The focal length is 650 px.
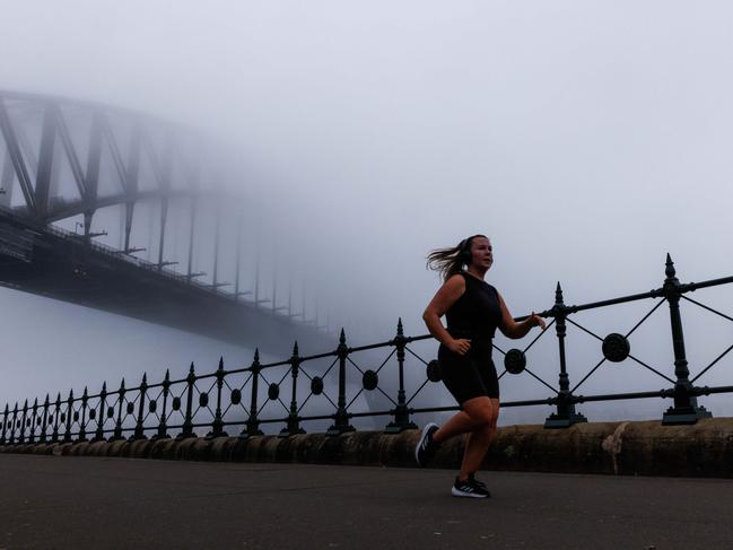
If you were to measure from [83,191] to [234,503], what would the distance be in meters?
44.9

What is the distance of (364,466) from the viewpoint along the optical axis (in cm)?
660

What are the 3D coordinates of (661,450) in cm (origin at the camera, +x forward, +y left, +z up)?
(448, -204, -121)

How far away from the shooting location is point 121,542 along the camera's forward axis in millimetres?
2285

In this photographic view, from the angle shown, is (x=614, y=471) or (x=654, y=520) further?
(x=614, y=471)

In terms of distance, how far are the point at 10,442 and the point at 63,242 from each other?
18422 mm

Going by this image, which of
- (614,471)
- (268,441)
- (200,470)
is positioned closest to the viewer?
(614,471)

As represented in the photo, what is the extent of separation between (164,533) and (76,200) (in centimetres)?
4471

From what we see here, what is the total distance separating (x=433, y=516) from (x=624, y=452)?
98.6 inches

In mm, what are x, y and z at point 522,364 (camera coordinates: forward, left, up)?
(5715, -1374, -787)

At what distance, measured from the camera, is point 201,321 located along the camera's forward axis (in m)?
47.7

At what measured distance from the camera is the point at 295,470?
20.1 ft

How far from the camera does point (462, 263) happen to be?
12.5 feet

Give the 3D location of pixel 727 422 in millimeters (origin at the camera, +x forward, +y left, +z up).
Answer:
(4293, -2394, -980)

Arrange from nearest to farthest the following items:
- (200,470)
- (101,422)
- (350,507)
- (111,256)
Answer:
1. (350,507)
2. (200,470)
3. (101,422)
4. (111,256)

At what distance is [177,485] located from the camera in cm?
457

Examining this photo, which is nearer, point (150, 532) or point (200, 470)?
point (150, 532)

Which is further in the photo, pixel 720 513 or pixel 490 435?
pixel 490 435

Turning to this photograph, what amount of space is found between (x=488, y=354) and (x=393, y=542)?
63.6 inches

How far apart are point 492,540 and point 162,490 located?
8.64ft

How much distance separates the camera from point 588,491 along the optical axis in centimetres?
360

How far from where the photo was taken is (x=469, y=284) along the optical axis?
12.1 feet

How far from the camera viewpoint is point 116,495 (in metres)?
3.85
